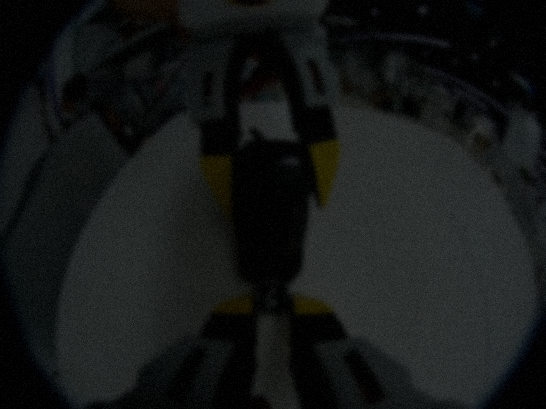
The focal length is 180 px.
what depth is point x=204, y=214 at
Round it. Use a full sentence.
As far as I can tell, point x=204, y=214 is 18 cm from the camera.
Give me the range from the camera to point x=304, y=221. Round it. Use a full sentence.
The camera is separated from point x=304, y=221 by 10 cm.
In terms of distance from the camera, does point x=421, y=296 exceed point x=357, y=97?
No.
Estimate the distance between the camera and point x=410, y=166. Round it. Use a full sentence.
The estimated depth of point x=410, y=166 from the camera is 26 cm.
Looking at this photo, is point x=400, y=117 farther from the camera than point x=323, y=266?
Yes.
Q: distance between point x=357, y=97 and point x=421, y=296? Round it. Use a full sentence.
The 3D distance between point x=357, y=97 and point x=421, y=296 comes to 499 cm.
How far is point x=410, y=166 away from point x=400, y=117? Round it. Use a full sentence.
The distance of point x=410, y=166 from point x=400, y=117 is about 420 cm.
